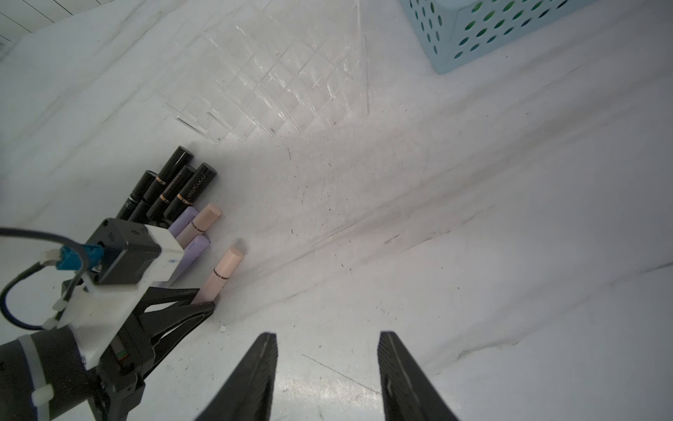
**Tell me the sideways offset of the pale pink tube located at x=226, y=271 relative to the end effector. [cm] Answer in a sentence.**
In the left-right direction, the pale pink tube located at x=226, y=271 is displaced from the claw by 11.5 centimetres to the left.

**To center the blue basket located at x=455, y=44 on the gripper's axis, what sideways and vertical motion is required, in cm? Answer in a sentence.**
The in-plane displacement from the gripper axis to the blue basket located at x=455, y=44 amounts to 11.2 centimetres to the right and 11.8 centimetres up.

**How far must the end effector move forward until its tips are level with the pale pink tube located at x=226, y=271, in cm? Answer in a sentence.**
Moving straight along its axis, the tool tip reaches the level of the pale pink tube located at x=226, y=271 after 14.6 centimetres.

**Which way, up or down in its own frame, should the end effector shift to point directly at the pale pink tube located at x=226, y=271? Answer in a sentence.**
In the end effector's frame, pointing straight at the pale pink tube located at x=226, y=271 requires the gripper to move down.

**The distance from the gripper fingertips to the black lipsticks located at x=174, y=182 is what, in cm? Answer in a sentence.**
The black lipsticks located at x=174, y=182 sits 29.0 centimetres from the gripper's fingertips.

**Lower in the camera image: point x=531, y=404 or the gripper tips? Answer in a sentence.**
In the camera image, point x=531, y=404 appears lower than the gripper tips.

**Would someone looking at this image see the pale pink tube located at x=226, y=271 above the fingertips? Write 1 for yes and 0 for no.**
1.

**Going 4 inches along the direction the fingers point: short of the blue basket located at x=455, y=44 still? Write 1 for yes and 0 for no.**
1

